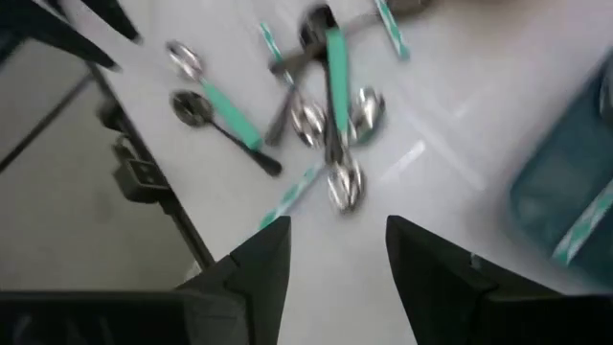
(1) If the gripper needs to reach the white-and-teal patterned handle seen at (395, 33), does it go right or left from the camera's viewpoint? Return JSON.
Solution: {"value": "right"}
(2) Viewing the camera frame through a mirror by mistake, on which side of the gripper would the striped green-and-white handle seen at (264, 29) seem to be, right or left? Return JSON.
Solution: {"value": "right"}
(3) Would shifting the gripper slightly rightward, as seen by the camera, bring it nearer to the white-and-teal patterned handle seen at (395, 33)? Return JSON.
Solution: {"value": "yes"}
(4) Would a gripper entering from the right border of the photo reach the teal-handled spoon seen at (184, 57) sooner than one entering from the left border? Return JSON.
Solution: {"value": "no"}
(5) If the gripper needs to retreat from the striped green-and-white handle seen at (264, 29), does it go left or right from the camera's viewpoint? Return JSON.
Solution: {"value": "right"}
